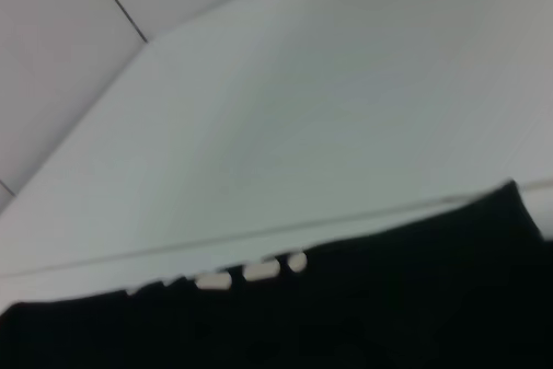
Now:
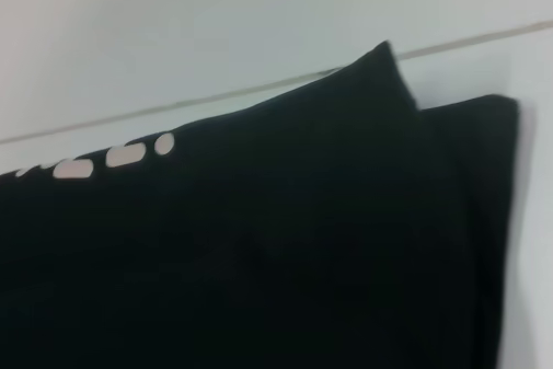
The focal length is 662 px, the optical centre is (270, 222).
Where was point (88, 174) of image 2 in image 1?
[227, 286]
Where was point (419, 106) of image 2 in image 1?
[545, 238]
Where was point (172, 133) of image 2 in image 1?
[304, 252]
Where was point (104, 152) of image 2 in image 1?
[240, 267]
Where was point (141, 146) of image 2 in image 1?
[276, 263]
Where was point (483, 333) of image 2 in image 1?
out of view
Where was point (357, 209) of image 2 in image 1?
[485, 337]
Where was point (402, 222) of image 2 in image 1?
[532, 353]
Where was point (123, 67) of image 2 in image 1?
[253, 188]
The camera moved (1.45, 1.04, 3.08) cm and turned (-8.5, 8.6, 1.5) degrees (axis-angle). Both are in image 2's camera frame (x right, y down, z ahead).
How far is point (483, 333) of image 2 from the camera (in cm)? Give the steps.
Same point in image 1: out of view, so can't triangulate
Estimated depth ≈ 25.2 cm
